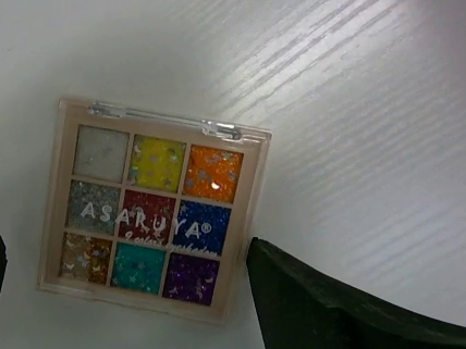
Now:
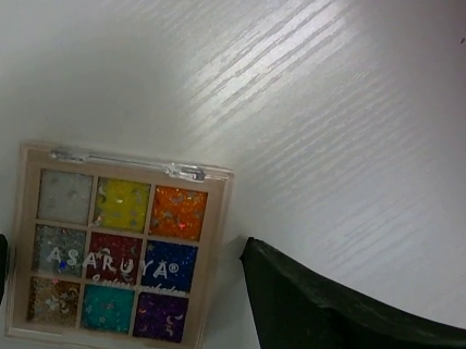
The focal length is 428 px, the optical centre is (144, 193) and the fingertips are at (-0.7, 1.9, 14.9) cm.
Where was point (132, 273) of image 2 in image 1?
[164, 232]
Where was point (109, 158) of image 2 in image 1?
[146, 115]
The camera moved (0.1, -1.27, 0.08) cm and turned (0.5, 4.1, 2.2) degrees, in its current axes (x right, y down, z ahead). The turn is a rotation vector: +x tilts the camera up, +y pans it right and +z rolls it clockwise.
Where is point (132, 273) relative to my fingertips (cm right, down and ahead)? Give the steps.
Same point in image 1: (164, 232)
Lens distortion: small
Without the rotation = (164, 232) rotated by (-0.5, -4.1, -2.2) degrees = (135, 236)
Disparity in y = 236 - 273 = -37 px
Pixels from centre = 236 - 193 = 43 px
Depth = (focal length * move down - pixels from centre * move ahead) / disparity = (428 * (-1.27) - 43 * 0.08) / (-37) = (-543.56 - 3.44) / (-37) = -547 / (-37) = 14.8 cm
Right of the camera = (x - centre x) * depth / focal length = (132 - 144) * 14.8 / 428 = -0.4 cm
Down from the camera = (y - centre y) * depth / focal length = (273 - 193) * 14.8 / 428 = 2.8 cm
From the fingertips = (right, down, depth) - fingertips = (-0.4, 2.8, 14.8) - (-0.7, 1.9, 14.9) = (0.3, 0.9, -0.1) cm
Would the fingertips close on that exact spot? yes
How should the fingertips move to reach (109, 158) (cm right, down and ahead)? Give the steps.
Same point in image 1: (146, 115)
Lens distortion: small
Without the rotation = (146, 115) rotated by (-0.5, -4.1, -2.2) degrees = (112, 119)
Disparity in y = 119 - 158 = -39 px
Pixels from centre = 119 - 193 = -74 px
Depth = (focal length * move down - pixels from centre * move ahead) / disparity = (428 * (-1.27) - (-74) * 0.08) / (-39) = (-543.56 - (-5.92)) / (-39) = -537.64 / (-39) = 13.8 cm
Right of the camera = (x - centre x) * depth / focal length = (109 - 144) * 13.8 / 428 = -1.1 cm
Down from the camera = (y - centre y) * depth / focal length = (158 - 193) * 13.8 / 428 = -1.1 cm
From the fingertips = (right, down, depth) - fingertips = (-1.1, -1.1, 13.8) - (-0.7, 1.9, 14.9) = (-0.4, -3.0, -1.1) cm
Would the fingertips close on that exact spot? no
